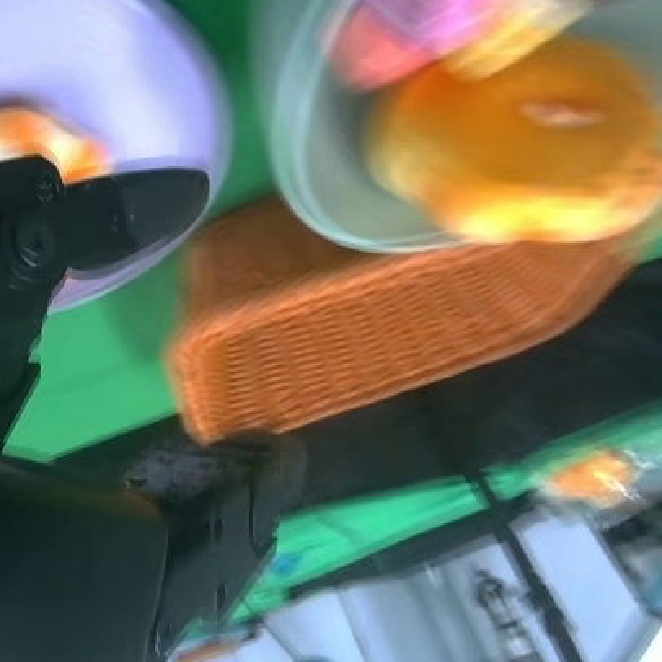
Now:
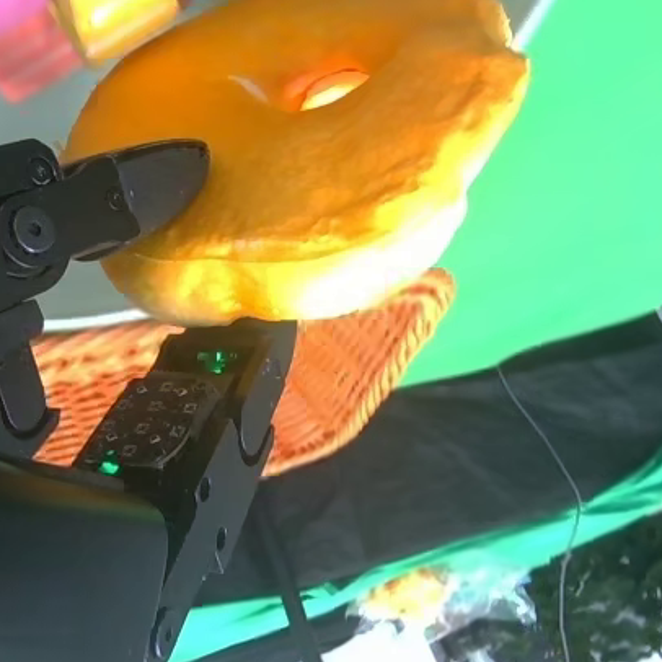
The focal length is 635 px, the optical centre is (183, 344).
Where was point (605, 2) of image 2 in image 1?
out of view
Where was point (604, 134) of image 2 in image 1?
out of view
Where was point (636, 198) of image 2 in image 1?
out of view
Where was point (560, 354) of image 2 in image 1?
out of view
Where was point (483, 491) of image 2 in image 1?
out of view
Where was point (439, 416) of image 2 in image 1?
[613, 303]
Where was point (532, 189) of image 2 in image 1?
out of view
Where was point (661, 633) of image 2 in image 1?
out of view
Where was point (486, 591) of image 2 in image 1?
out of view
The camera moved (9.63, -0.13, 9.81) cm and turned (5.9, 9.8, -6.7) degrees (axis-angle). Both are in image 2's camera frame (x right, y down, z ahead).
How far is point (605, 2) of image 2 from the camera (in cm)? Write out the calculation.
Same point in image 1: out of view, so can't triangulate
Estimated depth ≈ 27.3 cm
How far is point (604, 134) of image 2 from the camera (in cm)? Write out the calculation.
Same point in image 1: out of view, so can't triangulate
Estimated depth ≈ 35.1 cm
